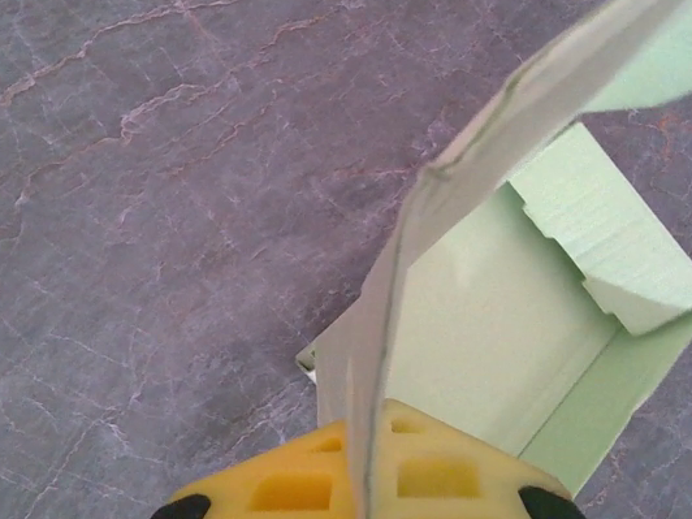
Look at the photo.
**Question:** Find the depth of the point at [46, 320]. Report lengths in m.
**Answer:** 0.198

**Question:** From the camera, how far is the point at [557, 412]? Report lengths in m.
**Answer:** 0.231

**Question:** Between the point at [286, 466] and the point at [74, 85], which is further from where the shot was taken?
**Answer:** point at [74, 85]

**Question:** Measure how far the point at [63, 124] and the point at [286, 466] are from each other. Report lengths in m.
**Answer:** 0.199

**Question:** What is the depth value of the point at [85, 487]? Report lengths in m.
**Answer:** 0.190

